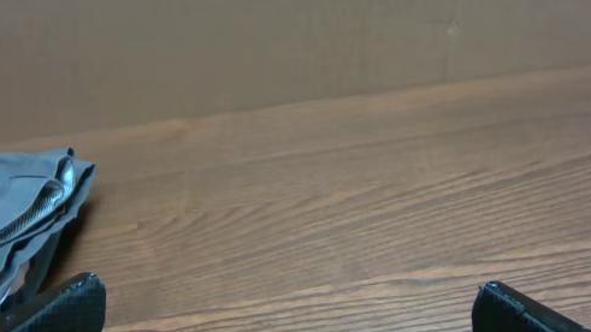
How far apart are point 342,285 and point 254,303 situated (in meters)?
0.07

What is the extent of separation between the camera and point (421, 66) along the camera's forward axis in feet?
2.09

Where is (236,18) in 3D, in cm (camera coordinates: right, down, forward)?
(-8.5, -21.1, 55.2)

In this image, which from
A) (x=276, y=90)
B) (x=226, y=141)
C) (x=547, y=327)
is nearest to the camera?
(x=547, y=327)

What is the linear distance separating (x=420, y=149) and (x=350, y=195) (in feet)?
0.42

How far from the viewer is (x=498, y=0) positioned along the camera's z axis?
609 mm

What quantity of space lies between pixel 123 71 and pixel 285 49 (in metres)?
0.24

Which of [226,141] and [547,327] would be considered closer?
[547,327]

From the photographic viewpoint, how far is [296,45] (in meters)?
0.59

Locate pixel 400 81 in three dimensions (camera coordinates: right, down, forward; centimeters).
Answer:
(17.3, -14.0, 64.4)

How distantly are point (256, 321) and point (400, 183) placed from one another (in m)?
0.22

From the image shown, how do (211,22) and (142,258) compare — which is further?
(211,22)

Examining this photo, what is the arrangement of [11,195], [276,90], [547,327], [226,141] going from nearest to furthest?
1. [547,327]
2. [11,195]
3. [226,141]
4. [276,90]

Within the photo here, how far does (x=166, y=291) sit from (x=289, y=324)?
0.347ft

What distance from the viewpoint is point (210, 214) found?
39.7cm

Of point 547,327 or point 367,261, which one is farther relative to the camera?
point 367,261

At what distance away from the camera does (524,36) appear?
64.5cm

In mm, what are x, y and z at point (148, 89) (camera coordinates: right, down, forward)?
(-220, -115, 580)

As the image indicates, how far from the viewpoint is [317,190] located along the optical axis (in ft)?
1.38

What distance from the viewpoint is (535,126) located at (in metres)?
0.51

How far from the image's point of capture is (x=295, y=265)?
331 mm

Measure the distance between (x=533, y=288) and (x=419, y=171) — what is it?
0.17 metres

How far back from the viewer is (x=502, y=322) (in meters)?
0.09
